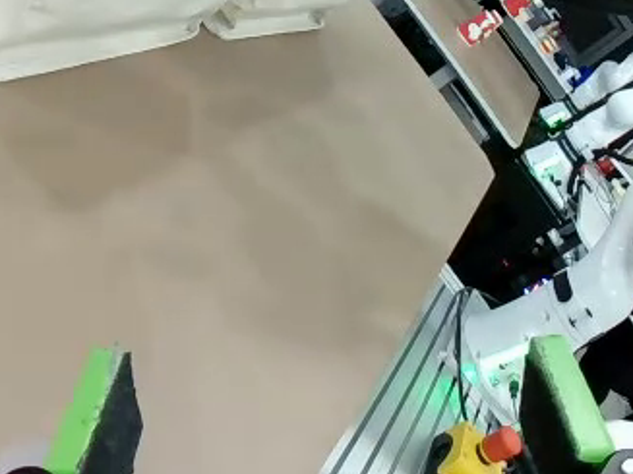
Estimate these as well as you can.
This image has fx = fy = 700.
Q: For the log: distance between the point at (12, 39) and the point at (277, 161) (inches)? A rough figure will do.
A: Just about 11 inches.
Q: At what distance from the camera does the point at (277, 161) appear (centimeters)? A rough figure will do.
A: It's 60 centimeters away.
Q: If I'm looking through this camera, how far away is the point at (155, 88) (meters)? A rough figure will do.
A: The point at (155, 88) sits about 0.51 meters away.
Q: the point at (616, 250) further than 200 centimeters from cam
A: no
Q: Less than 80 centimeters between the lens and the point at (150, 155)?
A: yes
